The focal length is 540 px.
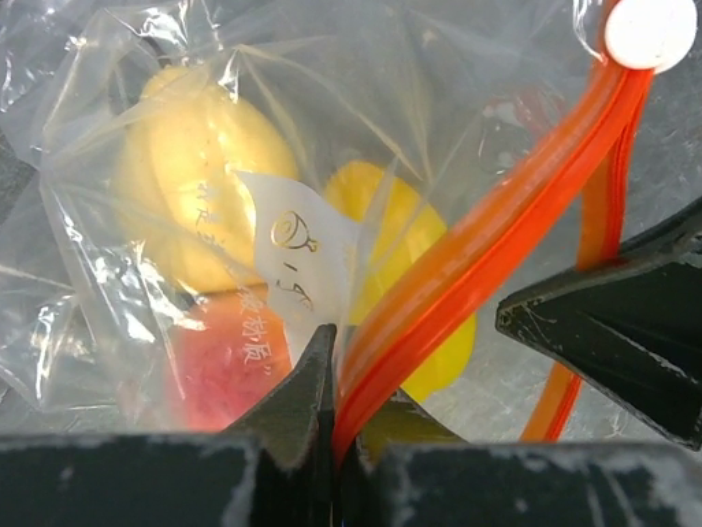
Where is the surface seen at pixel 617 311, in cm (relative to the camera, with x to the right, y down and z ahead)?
(8.6, 1.5, 17.2)

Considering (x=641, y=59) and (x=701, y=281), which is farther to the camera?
(x=701, y=281)

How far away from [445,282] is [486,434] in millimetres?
210

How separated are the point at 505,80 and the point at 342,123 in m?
0.090

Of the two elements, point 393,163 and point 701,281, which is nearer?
point 701,281

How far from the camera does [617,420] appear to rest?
29.3 centimetres

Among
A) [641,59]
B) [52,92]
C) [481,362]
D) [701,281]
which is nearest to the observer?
[641,59]

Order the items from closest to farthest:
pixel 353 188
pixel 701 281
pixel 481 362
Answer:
pixel 701 281 < pixel 353 188 < pixel 481 362

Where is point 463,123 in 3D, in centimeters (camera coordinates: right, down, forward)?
(5.8, -7.2, 27.6)

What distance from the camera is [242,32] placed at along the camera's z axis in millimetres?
257

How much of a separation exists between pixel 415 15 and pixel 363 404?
0.238m

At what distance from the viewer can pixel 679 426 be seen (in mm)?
166

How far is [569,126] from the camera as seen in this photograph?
4.16 inches

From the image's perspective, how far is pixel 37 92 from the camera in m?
0.241

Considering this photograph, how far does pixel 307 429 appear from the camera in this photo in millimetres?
79

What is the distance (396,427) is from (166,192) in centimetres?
17.5

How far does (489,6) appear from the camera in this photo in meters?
0.278

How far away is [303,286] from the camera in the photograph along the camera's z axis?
0.644 ft

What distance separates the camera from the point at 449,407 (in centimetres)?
27.6

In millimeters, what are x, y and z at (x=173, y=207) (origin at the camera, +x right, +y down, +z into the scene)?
(-75, -24, 224)

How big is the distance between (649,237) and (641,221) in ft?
0.450

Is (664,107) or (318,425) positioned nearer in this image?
(318,425)

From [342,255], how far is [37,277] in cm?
14.9
